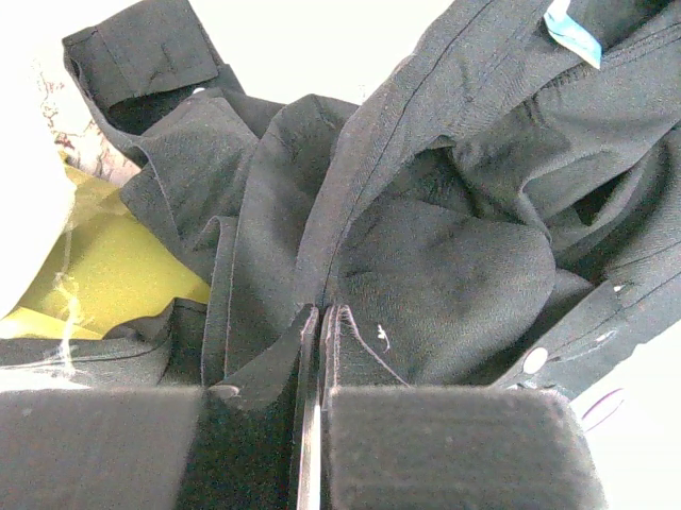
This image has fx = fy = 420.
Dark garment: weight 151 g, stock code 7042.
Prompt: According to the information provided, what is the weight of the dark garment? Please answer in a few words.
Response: 151 g

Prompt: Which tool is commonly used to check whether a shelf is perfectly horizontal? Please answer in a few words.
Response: A spirit level

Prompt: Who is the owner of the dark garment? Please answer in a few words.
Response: The photo cannot show that.

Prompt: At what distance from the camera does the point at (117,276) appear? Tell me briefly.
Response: It's roughly 20.8cm from the lens.

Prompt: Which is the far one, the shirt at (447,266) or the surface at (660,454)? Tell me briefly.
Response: That would be the surface at (660,454).

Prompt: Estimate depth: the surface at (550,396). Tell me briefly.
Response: That's 3.3cm.

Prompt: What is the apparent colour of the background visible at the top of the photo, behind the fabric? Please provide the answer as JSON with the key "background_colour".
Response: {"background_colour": "white"}

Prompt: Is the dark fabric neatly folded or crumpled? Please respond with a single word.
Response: Crumpled

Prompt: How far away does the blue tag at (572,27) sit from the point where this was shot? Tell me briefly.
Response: 17.5cm from the camera.

